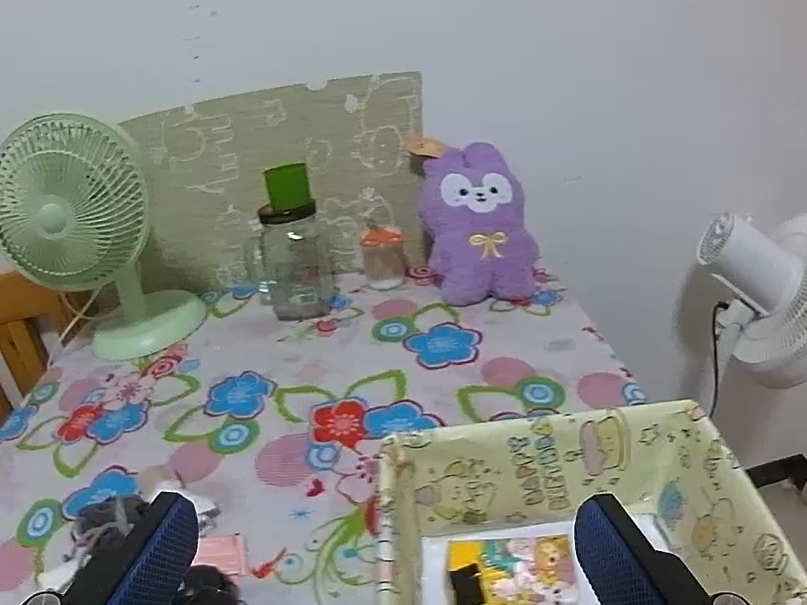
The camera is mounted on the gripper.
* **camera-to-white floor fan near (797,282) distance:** 22.0 in
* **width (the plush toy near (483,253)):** 5.0 in
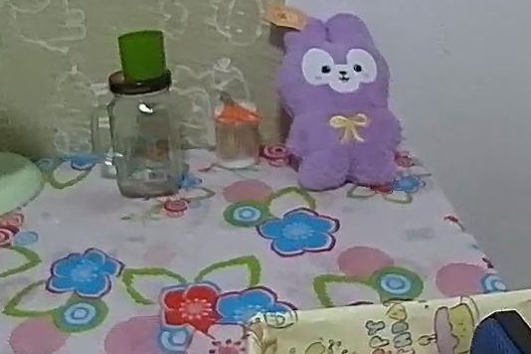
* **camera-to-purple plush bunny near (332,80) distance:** 28.0 in
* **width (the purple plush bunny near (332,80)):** 4.8 in
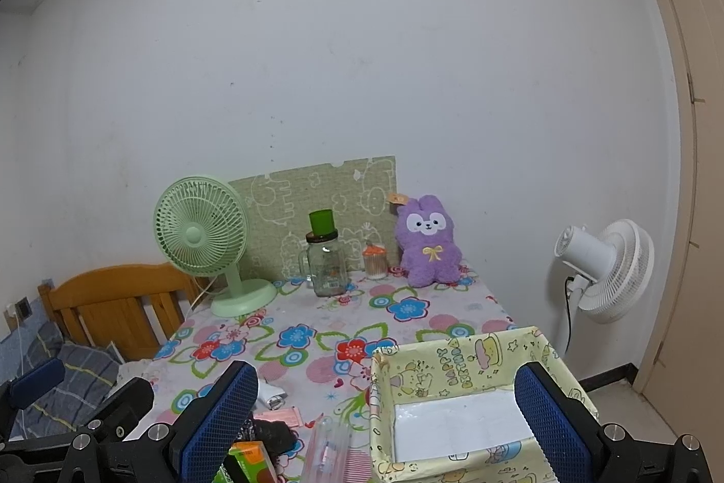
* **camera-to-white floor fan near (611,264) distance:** 25.7 in
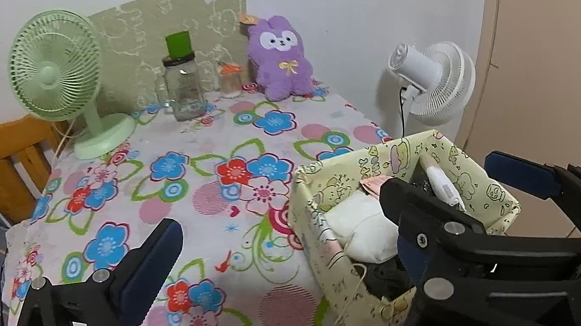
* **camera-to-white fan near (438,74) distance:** 26.6 in
